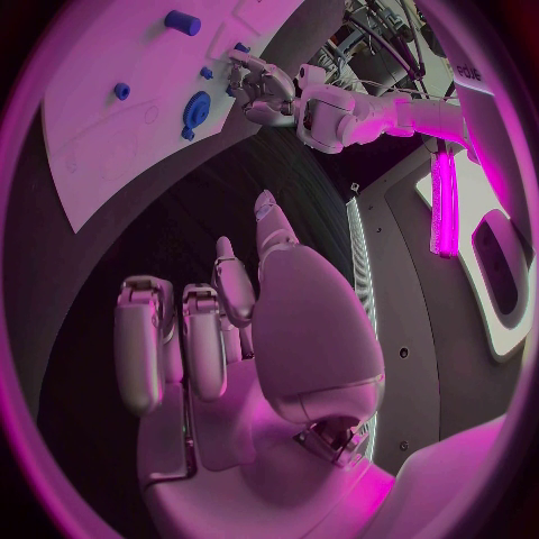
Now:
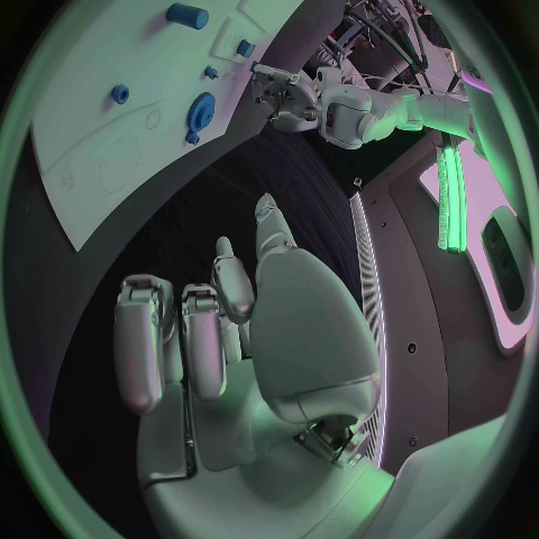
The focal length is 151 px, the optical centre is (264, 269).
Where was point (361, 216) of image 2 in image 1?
[356, 220]
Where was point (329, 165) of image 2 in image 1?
[327, 170]
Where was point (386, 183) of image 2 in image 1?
[383, 190]
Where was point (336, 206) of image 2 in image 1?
[332, 210]
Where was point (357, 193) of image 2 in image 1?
[354, 198]
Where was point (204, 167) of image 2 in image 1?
[200, 164]
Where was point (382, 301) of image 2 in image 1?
[375, 307]
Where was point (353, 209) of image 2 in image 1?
[349, 214]
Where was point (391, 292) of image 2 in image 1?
[384, 297]
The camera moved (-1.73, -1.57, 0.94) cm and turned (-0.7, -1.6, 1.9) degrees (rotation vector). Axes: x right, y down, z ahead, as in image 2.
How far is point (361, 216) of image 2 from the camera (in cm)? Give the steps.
Match in image 1: (356, 220)
Lens distortion: too large to triangulate
Estimated depth ~ 221.8 cm
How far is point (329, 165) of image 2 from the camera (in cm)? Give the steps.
Match in image 1: (327, 170)
Lens distortion: too large to triangulate
Estimated depth ~ 251.8 cm
